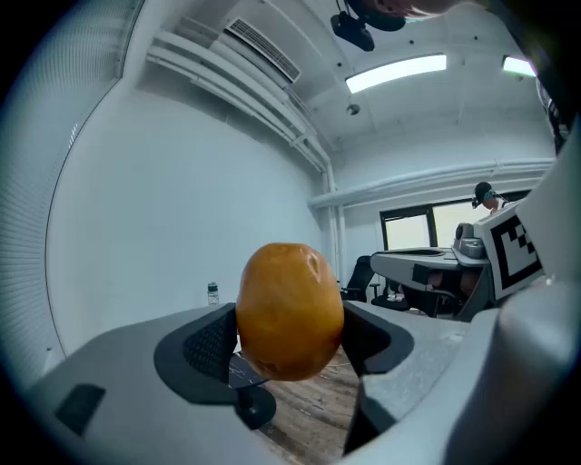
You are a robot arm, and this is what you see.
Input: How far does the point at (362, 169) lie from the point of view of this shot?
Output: About 2.15 m.
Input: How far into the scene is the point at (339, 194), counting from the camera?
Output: About 2.04 m.
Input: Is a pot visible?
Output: No.
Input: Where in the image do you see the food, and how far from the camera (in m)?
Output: (289, 310), 0.08 m
